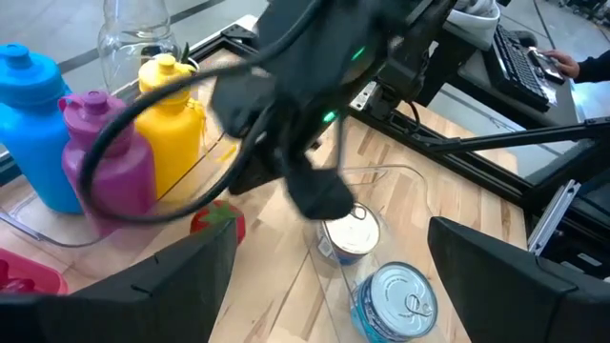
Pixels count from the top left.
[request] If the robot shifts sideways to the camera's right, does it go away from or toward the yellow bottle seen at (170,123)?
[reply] away from
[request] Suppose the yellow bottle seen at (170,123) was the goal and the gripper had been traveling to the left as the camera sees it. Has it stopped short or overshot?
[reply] stopped short
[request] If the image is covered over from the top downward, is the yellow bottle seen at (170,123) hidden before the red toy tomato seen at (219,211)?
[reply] yes
